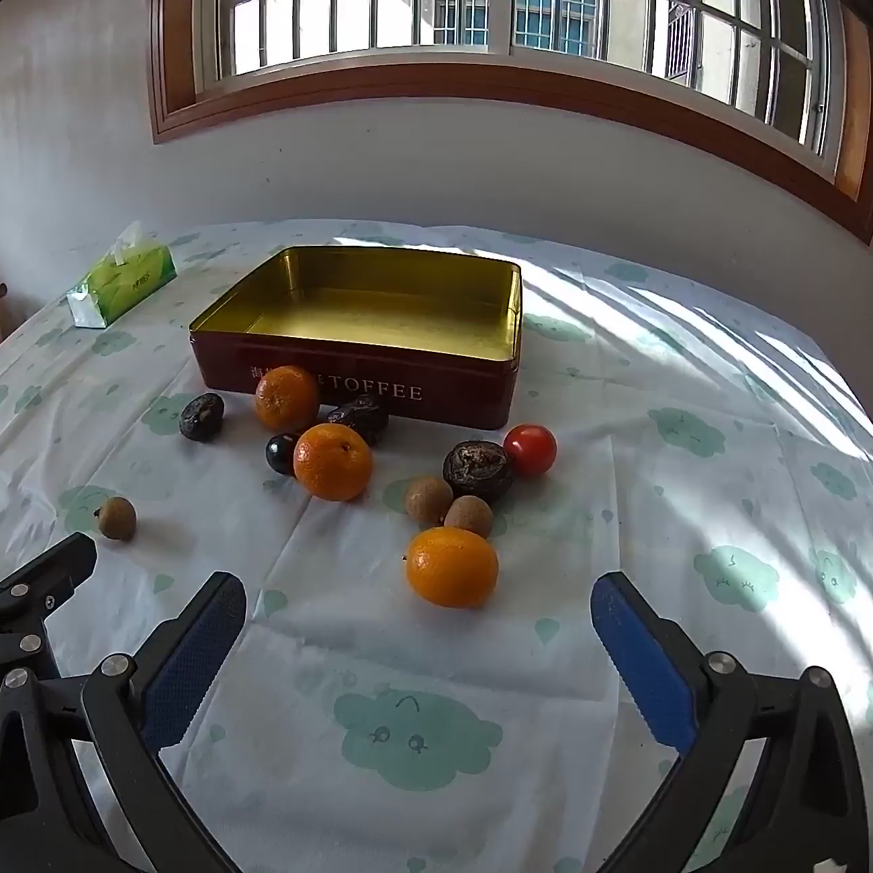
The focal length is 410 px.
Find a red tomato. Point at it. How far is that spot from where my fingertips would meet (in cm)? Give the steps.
Where the fingertips would meet: pixel (422, 569), depth ≈ 12.9 cm
Red tomato: pixel (530, 444), depth ≈ 22.0 cm
Ahead = object depth - fingertip depth = 22.0 - 12.9 = 9.1 cm
Right of the fingertips ≈ 6.0 cm
Down from the fingertips ≈ -4.3 cm
Straight-line distance = √(ahead² + right² + down²) = √(9.1² + 6.0² + (-4.3)²) = 11.7 cm
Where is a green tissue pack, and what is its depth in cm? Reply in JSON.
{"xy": [139, 264], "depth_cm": 39.7}
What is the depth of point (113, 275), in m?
0.367
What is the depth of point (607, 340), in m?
0.348
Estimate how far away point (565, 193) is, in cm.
55.8
